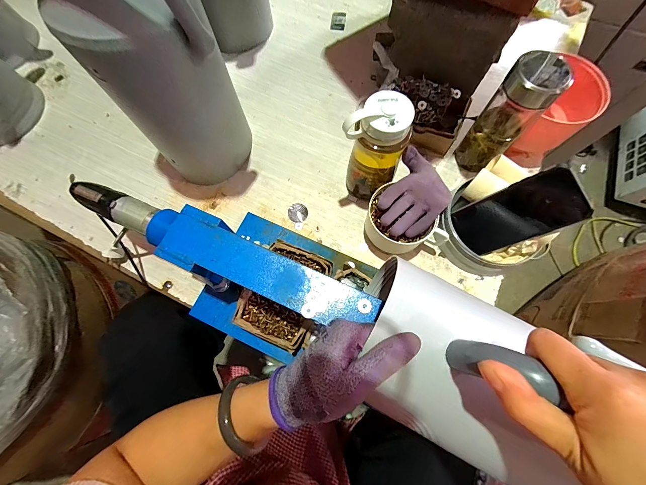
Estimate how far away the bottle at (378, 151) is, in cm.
44.5
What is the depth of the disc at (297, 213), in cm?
51.9
